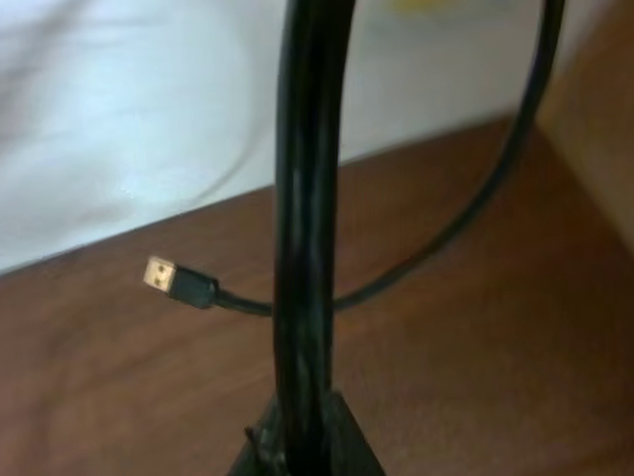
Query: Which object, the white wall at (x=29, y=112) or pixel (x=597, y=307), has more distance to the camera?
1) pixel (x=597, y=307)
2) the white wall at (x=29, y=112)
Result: 1
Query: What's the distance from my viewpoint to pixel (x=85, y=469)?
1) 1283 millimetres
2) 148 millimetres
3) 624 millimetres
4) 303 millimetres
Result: 4
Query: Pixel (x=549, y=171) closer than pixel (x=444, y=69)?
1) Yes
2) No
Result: 2
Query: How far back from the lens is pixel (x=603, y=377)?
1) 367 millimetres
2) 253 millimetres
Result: 1
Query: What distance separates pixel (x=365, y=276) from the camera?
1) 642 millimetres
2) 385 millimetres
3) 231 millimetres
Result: 2
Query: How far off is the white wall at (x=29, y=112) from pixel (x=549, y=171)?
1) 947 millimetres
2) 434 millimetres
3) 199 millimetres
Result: 2
